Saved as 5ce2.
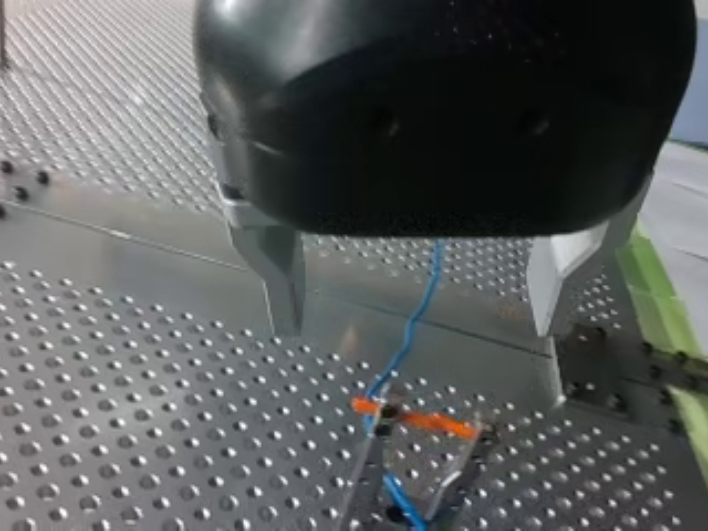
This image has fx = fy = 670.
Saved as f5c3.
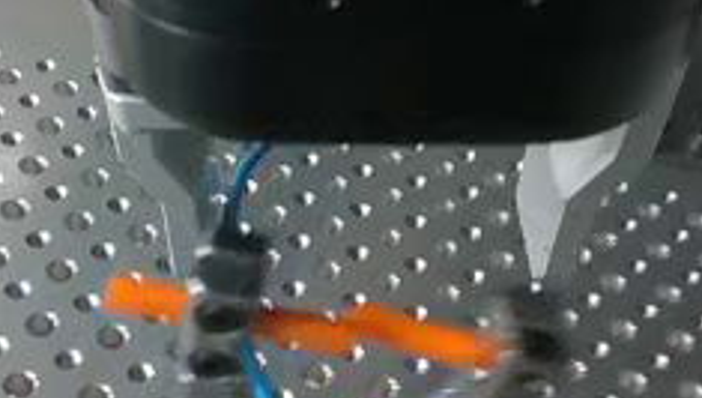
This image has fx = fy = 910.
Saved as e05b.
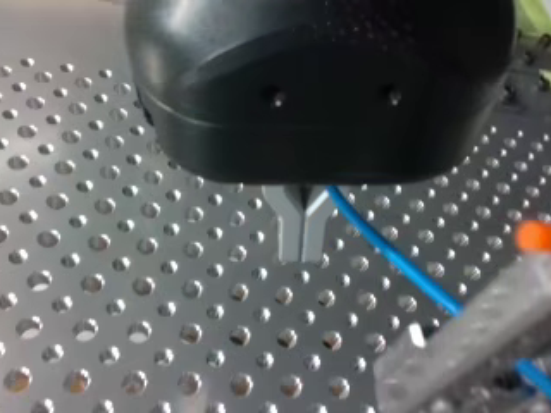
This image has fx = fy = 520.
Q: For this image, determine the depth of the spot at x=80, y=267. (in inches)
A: 8.4 inches
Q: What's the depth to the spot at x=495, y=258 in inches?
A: 10.8 inches
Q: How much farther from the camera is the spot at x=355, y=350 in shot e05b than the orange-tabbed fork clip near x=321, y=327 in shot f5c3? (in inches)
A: 5.6 inches
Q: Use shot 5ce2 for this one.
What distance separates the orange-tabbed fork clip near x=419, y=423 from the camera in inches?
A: 7.0 inches
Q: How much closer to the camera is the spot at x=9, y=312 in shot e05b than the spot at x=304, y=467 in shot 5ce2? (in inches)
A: 6.4 inches
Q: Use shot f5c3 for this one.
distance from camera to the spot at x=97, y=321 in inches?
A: 10.2 inches
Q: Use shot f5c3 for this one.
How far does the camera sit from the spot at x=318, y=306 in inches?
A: 11.1 inches
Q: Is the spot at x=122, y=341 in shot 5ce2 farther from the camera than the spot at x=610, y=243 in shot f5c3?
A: yep
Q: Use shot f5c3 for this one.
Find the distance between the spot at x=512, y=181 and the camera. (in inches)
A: 13.5 inches
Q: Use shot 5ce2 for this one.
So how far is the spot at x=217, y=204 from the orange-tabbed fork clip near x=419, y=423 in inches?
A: 16.7 inches
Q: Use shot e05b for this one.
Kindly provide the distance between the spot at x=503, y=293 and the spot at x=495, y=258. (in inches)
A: 8.8 inches
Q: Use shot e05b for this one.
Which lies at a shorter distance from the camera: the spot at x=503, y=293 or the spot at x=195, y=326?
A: the spot at x=503, y=293
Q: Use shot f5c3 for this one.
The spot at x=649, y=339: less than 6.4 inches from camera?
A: nope
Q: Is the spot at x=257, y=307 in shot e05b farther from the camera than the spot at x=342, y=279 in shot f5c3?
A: nope
